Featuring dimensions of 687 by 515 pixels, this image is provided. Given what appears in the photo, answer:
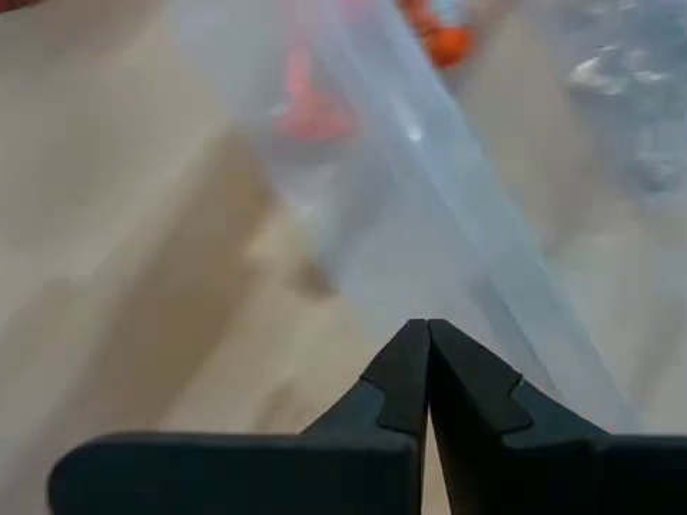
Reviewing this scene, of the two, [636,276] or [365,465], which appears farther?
[636,276]

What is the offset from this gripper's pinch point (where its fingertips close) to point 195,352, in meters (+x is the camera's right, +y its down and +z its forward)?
(-0.084, 0.021, 0.097)

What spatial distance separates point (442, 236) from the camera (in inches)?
9.51

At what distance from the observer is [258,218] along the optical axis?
218mm

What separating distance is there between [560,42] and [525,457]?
30.1cm

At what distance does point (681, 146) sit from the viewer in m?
0.298

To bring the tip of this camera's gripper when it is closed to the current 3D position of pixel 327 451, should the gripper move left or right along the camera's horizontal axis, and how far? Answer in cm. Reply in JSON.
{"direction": "left", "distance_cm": 2.2}

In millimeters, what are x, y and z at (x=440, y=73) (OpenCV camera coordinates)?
(54, -101, 252)

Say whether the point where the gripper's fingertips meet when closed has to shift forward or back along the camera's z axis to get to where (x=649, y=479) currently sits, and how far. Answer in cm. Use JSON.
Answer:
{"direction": "back", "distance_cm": 7.4}

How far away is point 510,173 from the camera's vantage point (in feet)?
0.844

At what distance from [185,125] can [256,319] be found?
0.092m

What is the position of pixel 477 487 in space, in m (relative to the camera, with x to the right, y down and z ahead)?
(0.020, 0.034, 0.066)

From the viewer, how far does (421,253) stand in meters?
0.237

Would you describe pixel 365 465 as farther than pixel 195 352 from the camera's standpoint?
No

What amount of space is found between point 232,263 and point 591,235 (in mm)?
209

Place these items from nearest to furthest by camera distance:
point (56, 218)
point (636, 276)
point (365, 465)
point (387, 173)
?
point (365, 465)
point (56, 218)
point (387, 173)
point (636, 276)

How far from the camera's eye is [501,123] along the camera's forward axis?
0.259 m

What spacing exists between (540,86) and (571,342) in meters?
0.154

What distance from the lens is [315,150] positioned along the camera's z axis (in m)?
0.228

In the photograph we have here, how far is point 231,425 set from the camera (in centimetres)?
20.5

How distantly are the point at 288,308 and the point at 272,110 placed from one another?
94mm

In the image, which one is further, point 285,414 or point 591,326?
point 591,326

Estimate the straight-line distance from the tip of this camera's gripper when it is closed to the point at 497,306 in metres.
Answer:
0.152

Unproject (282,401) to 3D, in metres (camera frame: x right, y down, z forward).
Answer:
(-0.027, 0.065, 0.211)

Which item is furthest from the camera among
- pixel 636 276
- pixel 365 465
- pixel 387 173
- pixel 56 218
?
pixel 636 276

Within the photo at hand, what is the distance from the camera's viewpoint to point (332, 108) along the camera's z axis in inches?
9.17

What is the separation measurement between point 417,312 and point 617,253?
14.2cm
